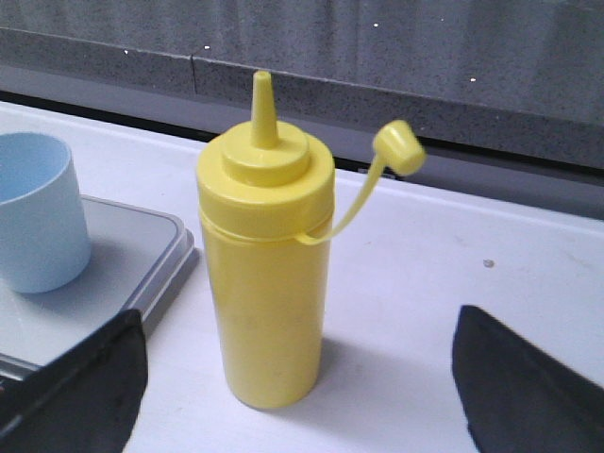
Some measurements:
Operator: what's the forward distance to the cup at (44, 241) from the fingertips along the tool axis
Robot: That'd be 15.0 cm.
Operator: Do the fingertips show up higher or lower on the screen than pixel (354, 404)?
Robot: The fingertips are higher in the 2D image.
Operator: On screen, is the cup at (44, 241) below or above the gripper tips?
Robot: The cup at (44, 241) appears above the gripper tips in the shot.
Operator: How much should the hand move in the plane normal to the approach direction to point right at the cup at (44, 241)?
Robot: Shift 15.1 cm to the left and 3.8 cm down.
